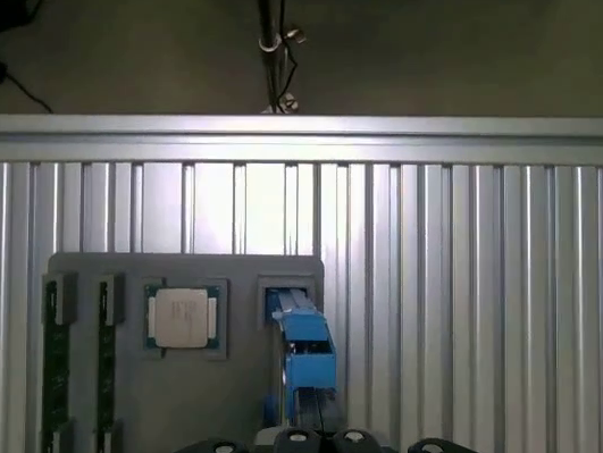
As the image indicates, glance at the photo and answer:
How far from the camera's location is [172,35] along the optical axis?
1164 millimetres

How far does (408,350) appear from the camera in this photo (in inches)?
13.40

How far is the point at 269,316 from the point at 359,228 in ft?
0.309

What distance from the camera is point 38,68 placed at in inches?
44.76

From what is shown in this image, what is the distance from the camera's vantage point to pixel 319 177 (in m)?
0.344

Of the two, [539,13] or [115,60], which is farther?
[539,13]

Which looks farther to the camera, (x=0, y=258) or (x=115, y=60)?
(x=115, y=60)

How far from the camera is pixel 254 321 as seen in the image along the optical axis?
327mm

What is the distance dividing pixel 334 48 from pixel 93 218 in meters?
0.989

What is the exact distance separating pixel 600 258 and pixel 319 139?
0.772 feet

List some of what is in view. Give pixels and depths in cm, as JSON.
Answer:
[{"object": "grey fixture", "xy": [190, 405], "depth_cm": 32.3}]

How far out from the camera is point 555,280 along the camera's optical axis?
35.0 centimetres

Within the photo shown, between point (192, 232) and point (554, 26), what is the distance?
1289 mm

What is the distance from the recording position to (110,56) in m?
1.150

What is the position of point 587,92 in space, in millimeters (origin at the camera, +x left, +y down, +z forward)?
(-759, -356, 1215)

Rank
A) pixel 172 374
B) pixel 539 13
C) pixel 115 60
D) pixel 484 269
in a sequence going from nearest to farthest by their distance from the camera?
pixel 172 374, pixel 484 269, pixel 115 60, pixel 539 13

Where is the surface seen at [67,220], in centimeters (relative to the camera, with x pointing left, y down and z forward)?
(17.8, -0.4, 33.1)

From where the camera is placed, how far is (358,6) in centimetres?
118.4
